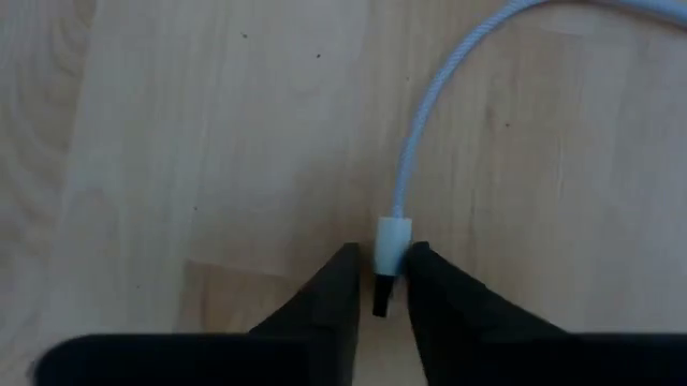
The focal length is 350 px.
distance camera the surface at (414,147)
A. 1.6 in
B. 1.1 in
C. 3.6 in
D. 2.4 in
C. 3.6 in

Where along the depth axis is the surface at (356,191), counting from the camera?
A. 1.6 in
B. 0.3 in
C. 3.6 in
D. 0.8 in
C. 3.6 in

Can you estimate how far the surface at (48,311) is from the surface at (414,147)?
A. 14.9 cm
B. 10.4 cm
B. 10.4 cm

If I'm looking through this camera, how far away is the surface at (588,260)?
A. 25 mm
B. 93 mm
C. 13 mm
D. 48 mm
B. 93 mm

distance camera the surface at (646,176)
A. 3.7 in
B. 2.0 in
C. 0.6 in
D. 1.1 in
A. 3.7 in

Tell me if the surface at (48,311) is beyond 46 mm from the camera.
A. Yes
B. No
A. Yes

